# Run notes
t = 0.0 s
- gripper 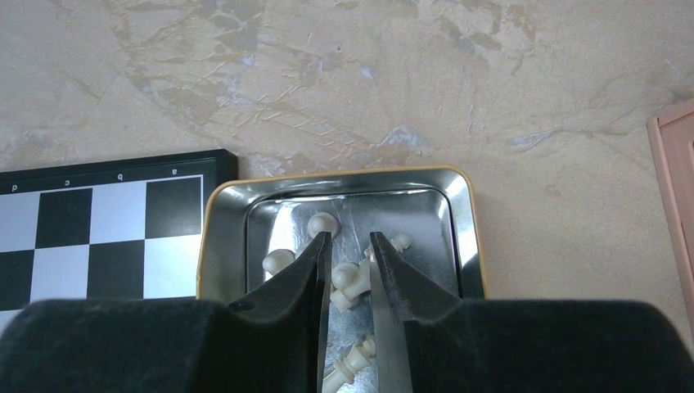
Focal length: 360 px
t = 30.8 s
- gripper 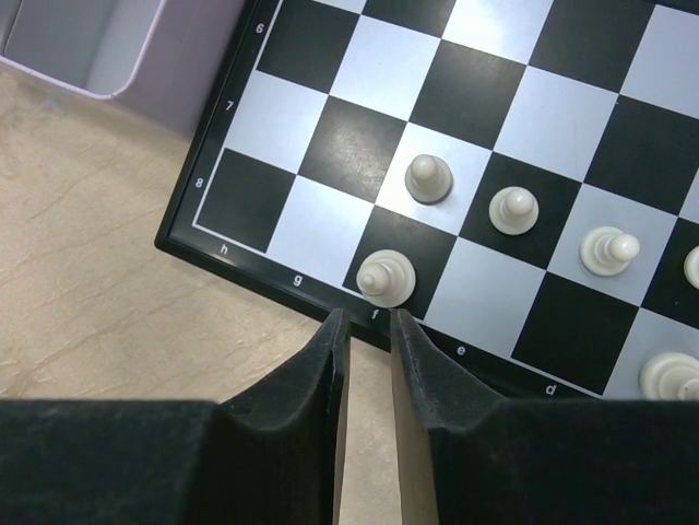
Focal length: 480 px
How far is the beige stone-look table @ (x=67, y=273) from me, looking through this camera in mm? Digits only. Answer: 218
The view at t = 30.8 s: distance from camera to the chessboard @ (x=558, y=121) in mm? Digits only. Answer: 156
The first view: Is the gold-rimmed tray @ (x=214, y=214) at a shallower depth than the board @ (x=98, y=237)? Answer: yes
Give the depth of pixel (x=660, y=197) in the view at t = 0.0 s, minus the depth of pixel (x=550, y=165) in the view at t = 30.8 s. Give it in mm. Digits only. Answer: 32
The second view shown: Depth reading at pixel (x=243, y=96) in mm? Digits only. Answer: 183
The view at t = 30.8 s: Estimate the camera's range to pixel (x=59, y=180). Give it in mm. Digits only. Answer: 221
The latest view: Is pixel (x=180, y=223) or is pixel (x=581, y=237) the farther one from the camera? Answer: pixel (x=180, y=223)
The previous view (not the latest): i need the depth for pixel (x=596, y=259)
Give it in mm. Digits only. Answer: 185
